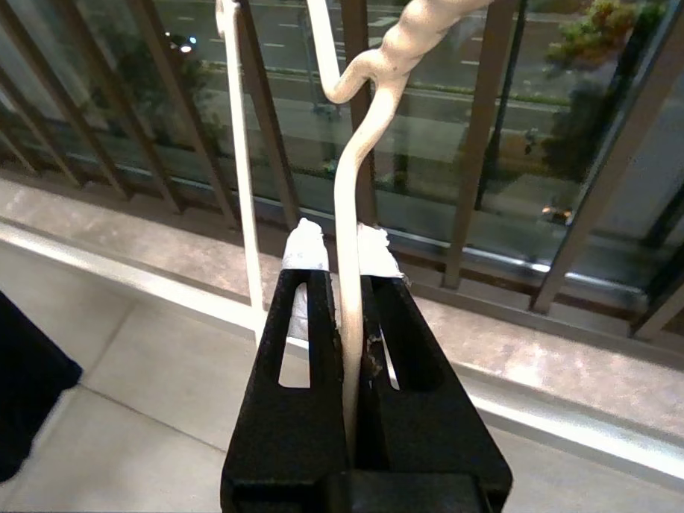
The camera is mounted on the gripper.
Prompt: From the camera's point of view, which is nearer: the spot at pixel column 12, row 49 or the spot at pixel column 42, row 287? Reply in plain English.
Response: The spot at pixel column 12, row 49 is closest.

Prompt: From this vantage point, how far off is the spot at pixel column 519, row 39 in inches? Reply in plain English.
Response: About 17.7 inches.

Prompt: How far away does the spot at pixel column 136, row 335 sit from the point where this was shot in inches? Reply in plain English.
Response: Looks like 45.0 inches.

